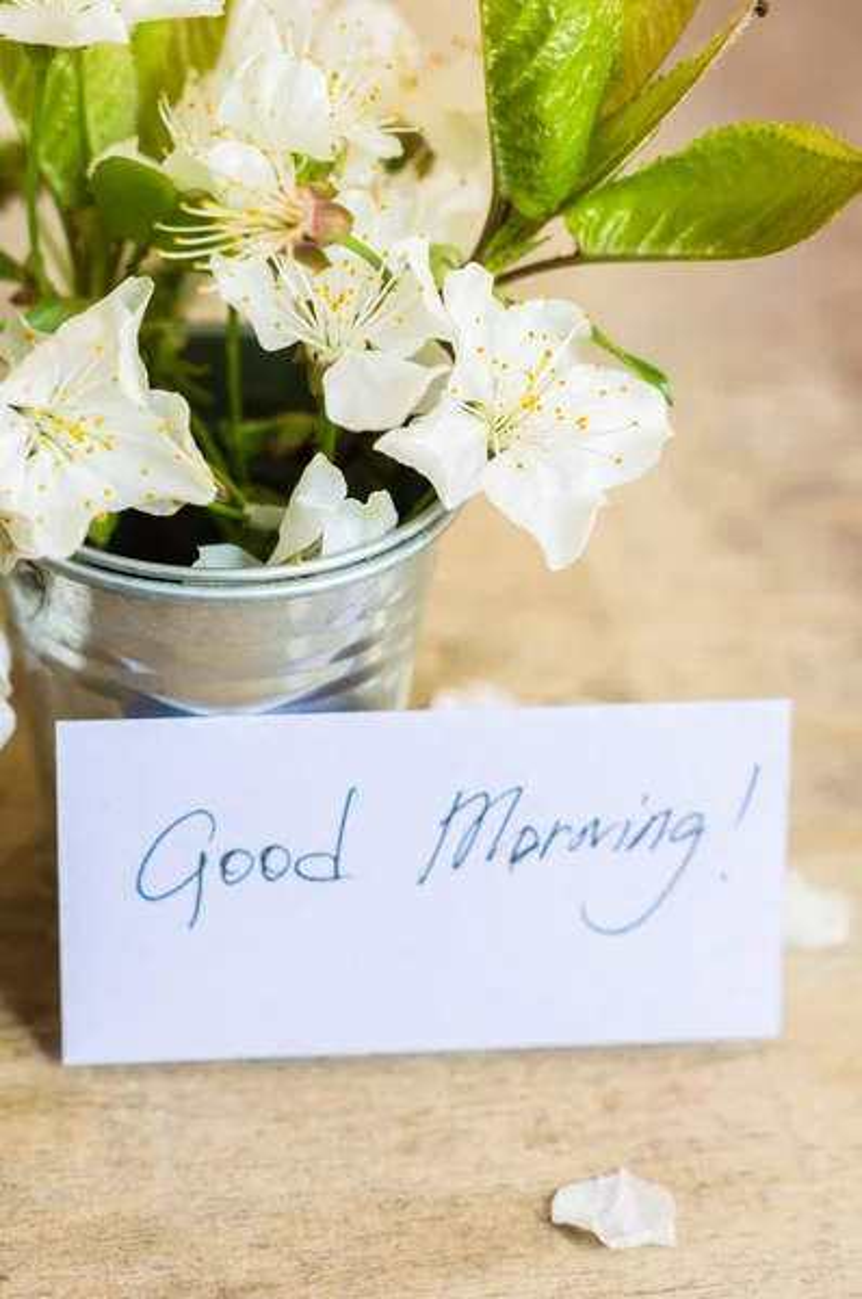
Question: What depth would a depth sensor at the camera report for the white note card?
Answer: 316 mm.

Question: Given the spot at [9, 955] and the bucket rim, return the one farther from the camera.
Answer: The spot at [9, 955].

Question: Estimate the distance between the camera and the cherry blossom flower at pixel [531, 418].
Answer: 283 mm.

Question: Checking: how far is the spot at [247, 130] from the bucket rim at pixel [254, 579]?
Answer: 57 mm.

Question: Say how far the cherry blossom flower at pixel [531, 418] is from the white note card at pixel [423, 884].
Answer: 72 mm.

